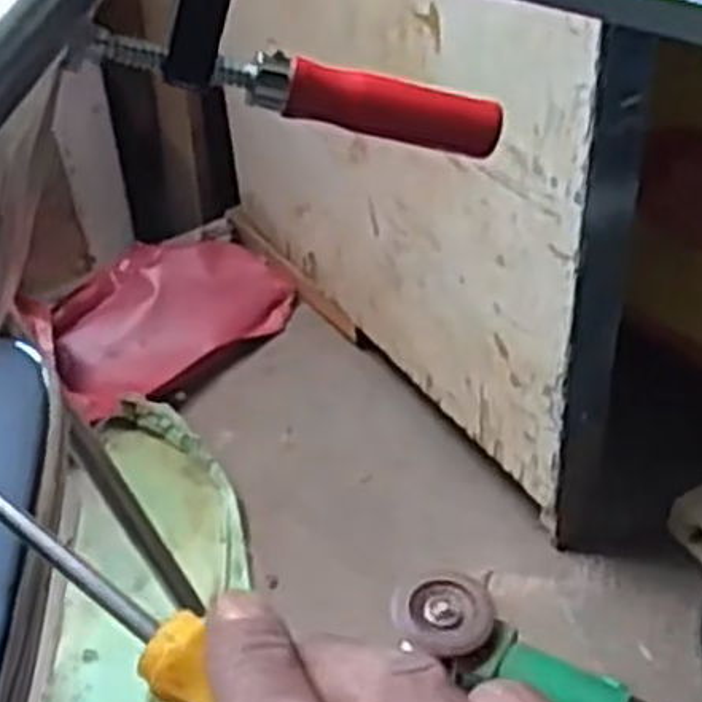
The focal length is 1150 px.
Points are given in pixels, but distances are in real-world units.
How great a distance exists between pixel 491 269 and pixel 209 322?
1.431 feet

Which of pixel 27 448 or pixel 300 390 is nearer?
pixel 27 448

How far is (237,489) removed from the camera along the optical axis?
115.1 cm

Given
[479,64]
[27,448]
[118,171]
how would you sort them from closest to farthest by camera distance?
[27,448], [479,64], [118,171]

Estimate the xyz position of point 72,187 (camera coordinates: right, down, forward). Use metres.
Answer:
(-0.370, -0.217, 1.515)

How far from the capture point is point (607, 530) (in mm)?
1093

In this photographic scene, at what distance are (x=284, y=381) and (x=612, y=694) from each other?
496 mm

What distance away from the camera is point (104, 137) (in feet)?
4.941

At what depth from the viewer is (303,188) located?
1273mm

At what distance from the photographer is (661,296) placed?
111.6cm

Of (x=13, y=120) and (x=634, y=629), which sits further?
(x=634, y=629)

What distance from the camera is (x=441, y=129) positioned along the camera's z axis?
0.416 meters

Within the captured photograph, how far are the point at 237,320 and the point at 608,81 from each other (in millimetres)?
635

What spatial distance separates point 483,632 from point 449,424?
0.304 m

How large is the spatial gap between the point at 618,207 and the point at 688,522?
1.216 ft

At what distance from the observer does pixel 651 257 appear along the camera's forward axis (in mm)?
1107

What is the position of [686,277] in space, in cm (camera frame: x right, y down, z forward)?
(31.2, -6.8, 109.4)

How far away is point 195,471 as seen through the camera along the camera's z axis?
1.163 meters

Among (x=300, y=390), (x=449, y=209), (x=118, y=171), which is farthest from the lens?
(x=118, y=171)

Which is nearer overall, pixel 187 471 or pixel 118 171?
pixel 187 471

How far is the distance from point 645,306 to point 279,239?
44.4 cm

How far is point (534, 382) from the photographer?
99.5 centimetres

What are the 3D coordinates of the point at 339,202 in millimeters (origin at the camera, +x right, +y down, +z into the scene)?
(-12, -153, 1203)
